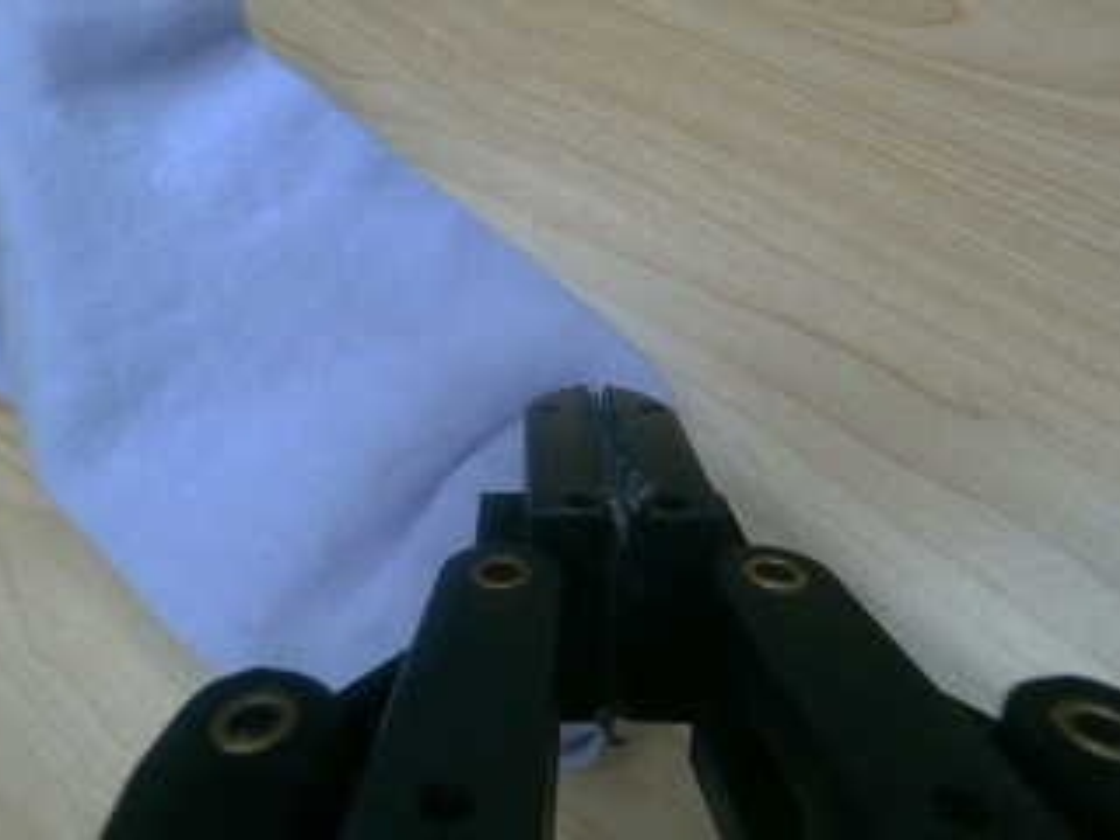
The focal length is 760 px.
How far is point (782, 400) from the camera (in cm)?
14.8
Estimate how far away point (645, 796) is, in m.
0.123
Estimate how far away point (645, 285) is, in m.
0.161
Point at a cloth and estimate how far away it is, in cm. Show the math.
Location: (267, 341)
Edge pixels: (14, 405), (325, 102)
Size in pixels = sqrt((325 - 14)**2 + (405 - 102)**2) = 434 px
Real size ~ 8.0 cm
Distance = focal length * real size / size in pixels = 760 * 8.0 / 434 = 14.0 cm
